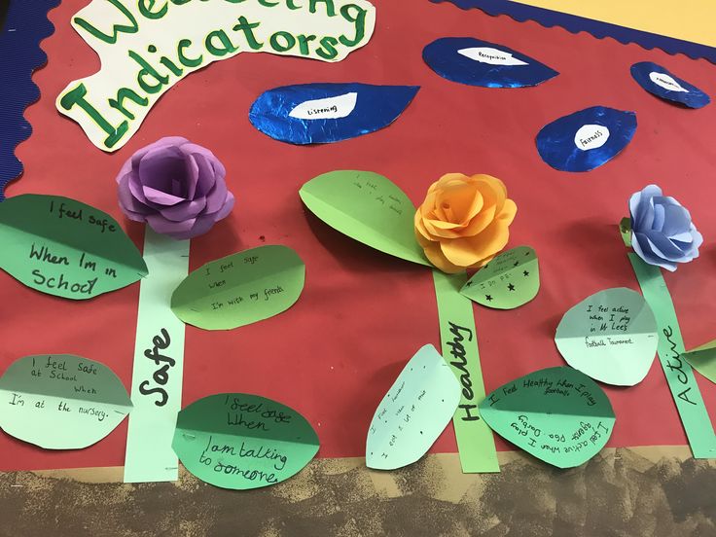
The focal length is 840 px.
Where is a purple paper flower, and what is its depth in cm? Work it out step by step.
Location: (174, 188)
Edges: (119, 173), (232, 202)
Apparent span = √((232 - 119)² + (202 - 173)²) = 117 px
Physical span ≈ 13.1 cm
Depth = focal length × physical span / apparent span = 840 × 13.1 / 117 = 94.1 cm
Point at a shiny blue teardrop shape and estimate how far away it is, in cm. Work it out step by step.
Location: (327, 110)
Edges: (249, 120), (411, 100)
Apparent span = √((411 - 249)² + (120 - 100)²) = 163 px
Physical span ≈ 21.4 cm
Depth = focal length × physical span / apparent span = 840 × 21.4 / 163 = 110.3 cm
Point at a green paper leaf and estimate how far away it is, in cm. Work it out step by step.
Location: (243, 440)
Edges: (175, 436), (317, 446)
Apparent span = √((317 - 175)² + (446 - 436)²) = 142 px
Physical span ≈ 15.2 cm
Depth = focal length × physical span / apparent span = 840 × 15.2 / 142 = 89.9 cm
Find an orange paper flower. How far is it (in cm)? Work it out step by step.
Location: (464, 221)
Edges: (430, 261), (500, 181)
Apparent span = √((500 - 430)² + (261 - 181)²) = 106 px
Physical span ≈ 12.9 cm
Depth = focal length × physical span / apparent span = 840 × 12.9 / 106 = 102.2 cm
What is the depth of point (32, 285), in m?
0.91
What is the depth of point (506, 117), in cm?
120.2
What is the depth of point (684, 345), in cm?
111.2
